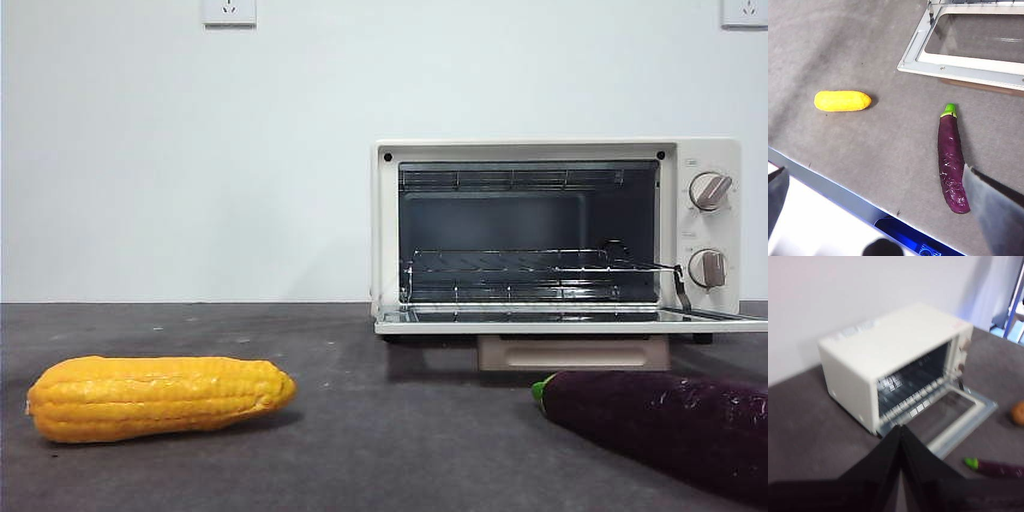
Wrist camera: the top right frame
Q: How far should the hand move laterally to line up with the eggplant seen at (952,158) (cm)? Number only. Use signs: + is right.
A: 10.1
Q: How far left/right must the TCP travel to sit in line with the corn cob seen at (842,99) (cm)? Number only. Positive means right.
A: -7.1
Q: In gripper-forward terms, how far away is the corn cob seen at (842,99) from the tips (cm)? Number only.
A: 36.9
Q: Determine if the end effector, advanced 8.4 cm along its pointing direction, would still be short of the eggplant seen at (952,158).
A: Yes.
